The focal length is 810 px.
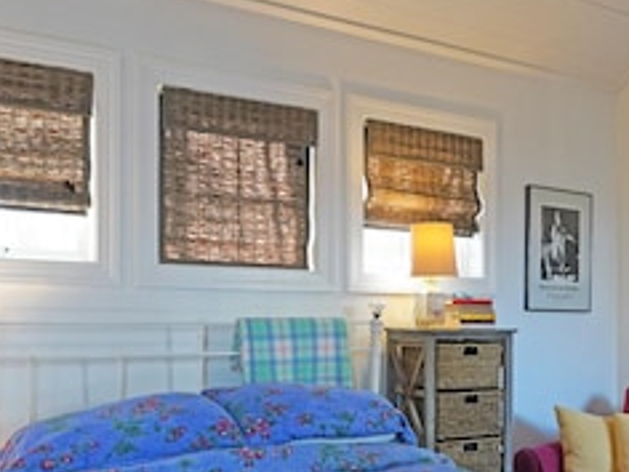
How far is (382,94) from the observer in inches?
151

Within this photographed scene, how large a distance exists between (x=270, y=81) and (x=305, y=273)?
821 millimetres

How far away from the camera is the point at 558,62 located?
14.0 ft

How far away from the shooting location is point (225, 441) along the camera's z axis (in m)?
2.57

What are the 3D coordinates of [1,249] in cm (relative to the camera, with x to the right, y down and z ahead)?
(-111, 6, 301)

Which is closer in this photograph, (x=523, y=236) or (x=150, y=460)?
(x=150, y=460)

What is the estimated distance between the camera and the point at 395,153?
12.6 feet

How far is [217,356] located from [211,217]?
562 millimetres

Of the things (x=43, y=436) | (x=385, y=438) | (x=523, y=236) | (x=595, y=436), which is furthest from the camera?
(x=523, y=236)

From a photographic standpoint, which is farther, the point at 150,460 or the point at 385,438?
the point at 385,438

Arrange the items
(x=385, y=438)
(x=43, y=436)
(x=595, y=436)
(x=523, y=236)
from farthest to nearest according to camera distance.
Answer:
(x=523, y=236) > (x=595, y=436) > (x=385, y=438) > (x=43, y=436)

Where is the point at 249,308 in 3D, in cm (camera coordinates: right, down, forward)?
(-26, 31, 337)

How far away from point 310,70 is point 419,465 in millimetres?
1813

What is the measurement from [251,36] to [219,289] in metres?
1.07

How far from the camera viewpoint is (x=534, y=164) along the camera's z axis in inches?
167

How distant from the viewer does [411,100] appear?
391 centimetres

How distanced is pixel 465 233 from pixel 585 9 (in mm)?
1227

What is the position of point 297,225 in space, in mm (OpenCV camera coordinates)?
(-64, -35, 3559)

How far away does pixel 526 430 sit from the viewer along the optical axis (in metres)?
4.03

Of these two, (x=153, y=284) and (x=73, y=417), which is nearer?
(x=73, y=417)

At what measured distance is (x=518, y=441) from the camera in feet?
13.1

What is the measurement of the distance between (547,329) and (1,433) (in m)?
2.69

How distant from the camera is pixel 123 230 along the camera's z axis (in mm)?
3142
